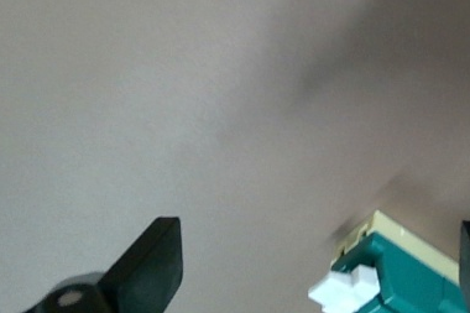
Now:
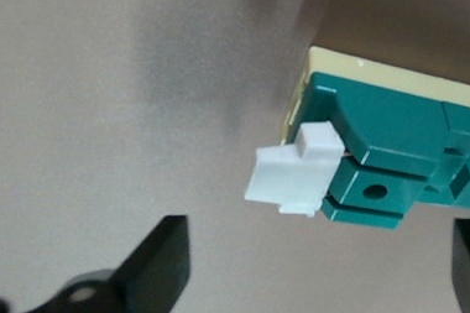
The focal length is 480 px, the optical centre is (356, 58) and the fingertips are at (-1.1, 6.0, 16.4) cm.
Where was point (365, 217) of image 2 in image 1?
out of view
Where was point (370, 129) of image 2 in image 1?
[396, 282]
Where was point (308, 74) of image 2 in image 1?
[369, 230]
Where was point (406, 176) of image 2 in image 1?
out of view
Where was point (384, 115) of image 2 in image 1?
[406, 275]
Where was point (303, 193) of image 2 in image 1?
[342, 306]
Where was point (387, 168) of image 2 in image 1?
[398, 311]
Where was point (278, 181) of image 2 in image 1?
[332, 294]
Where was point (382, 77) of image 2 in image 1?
[413, 247]
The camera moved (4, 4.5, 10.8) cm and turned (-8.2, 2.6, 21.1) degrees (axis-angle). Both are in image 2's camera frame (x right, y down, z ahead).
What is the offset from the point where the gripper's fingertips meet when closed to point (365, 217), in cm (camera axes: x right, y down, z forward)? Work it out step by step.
In image 1: out of view, so can't triangulate
Depth ~ 17.3 cm
Right of the camera = (x - centre x) * depth / focal length = (365 - 356) * 17.3 / 480 = 0.3 cm
Down from the camera = (y - centre y) * depth / focal length = (217 - 58) * 17.3 / 480 = 5.7 cm
Offset = (right, down, depth) - fingertips = (0.3, 5.7, 17.3) - (-1.1, 6.0, 16.4) = (1.4, -0.3, 0.9) cm
Is that point where the fingertips would close? maybe
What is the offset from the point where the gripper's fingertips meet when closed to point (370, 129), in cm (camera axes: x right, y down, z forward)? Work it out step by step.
In image 1: (396, 282)
Lens distortion: small
Corrected for the turn = (396, 282) rotated by (8.2, -2.6, -21.1) degrees = (435, 180)
Shift in x = 435 - 370 = 65 px
Pixels from centre = 435 - 356 = 79 px
Depth = (focal length * move right - pixels from centre * move ahead) / shift = (480 * 4 - 79 * 10.8) / 65 = (1920 - 853.2) / 65 = 1066.8 / 65 = 16.4 cm
Right of the camera = (x - centre x) * depth / focal length = (370 - 356) * 16.4 / 480 = 0.5 cm
Down from the camera = (y - centre y) * depth / focal length = (129 - 58) * 16.4 / 480 = 2.4 cm
Offset = (right, down, depth) - fingertips = (0.5, 2.4, 16.4) - (-1.1, 6.0, 16.4) = (1.6, -3.6, 0.0) cm
Is that point where the fingertips would close? no
